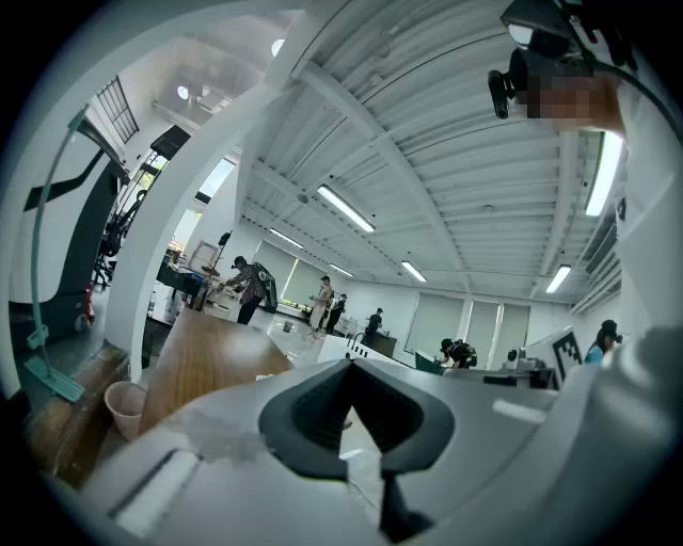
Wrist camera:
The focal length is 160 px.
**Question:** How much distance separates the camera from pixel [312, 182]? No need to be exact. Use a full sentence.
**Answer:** The depth of pixel [312, 182] is 2.5 metres.

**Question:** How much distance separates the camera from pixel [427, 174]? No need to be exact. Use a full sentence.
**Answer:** The depth of pixel [427, 174] is 1.7 metres.

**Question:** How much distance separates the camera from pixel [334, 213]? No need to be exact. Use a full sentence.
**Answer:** The depth of pixel [334, 213] is 3.2 metres.

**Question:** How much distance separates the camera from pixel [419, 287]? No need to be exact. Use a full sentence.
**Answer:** The depth of pixel [419, 287] is 4.7 metres.

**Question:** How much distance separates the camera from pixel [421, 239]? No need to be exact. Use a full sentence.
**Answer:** The depth of pixel [421, 239] is 3.0 metres.

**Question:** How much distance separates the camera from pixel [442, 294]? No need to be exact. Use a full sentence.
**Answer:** The depth of pixel [442, 294] is 4.4 metres.

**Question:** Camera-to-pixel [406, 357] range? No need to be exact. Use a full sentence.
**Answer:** As far as I can tell, pixel [406, 357] is 4.2 metres from the camera.

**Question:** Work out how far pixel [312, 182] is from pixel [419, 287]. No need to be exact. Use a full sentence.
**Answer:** The real-world distance between pixel [312, 182] and pixel [419, 287] is approximately 4.1 metres.

